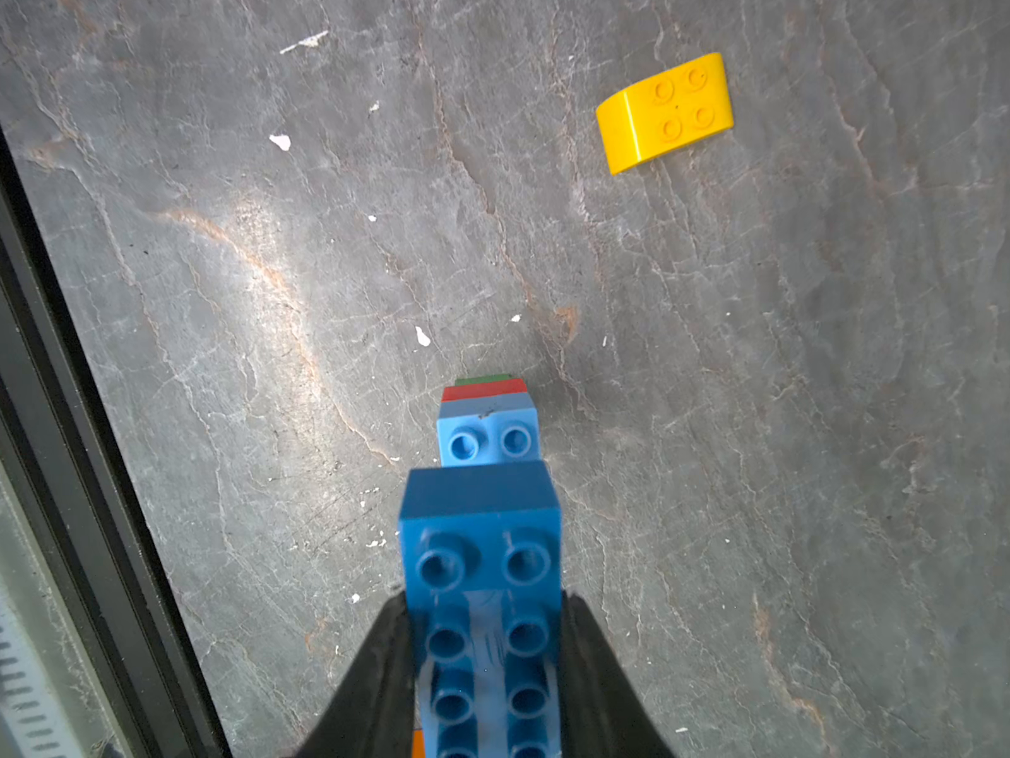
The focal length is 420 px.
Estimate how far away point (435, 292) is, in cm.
23.6
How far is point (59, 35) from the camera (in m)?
0.204
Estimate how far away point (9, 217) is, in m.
0.218
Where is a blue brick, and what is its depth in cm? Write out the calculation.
Position in the image: (478, 514)
Endpoints: (410, 616), (560, 607)
Apparent size = √((560 − 410)² + (616 − 607)²) = 150 px
True size ≈ 3.0 cm
Distance = focal length × true size / apparent size = 420 × 3.0 / 150 = 8.4 cm
